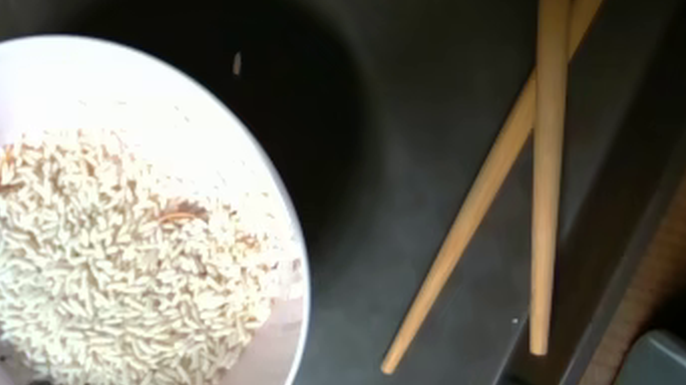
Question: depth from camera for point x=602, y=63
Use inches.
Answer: Approximately 7.1 inches.

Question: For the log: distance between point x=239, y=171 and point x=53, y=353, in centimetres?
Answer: About 7.8 centimetres apart.

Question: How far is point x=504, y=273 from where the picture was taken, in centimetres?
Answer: Around 19.3 centimetres.

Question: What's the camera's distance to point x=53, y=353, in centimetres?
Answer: Point x=53, y=353 sits about 18.5 centimetres away.

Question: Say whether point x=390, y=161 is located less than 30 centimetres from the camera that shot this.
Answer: Yes.

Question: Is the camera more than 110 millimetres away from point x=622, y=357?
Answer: Yes.

